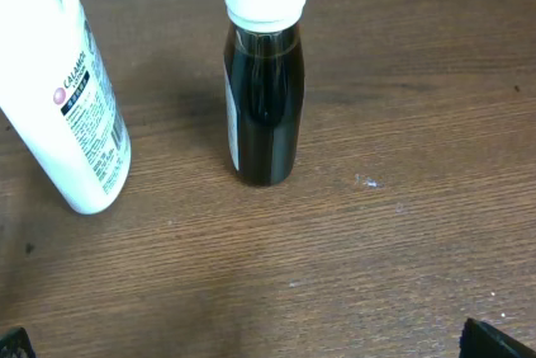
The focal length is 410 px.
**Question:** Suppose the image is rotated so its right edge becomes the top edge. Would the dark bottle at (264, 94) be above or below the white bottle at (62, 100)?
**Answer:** above

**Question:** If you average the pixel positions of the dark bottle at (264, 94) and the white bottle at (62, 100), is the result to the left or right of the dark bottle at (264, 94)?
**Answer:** left

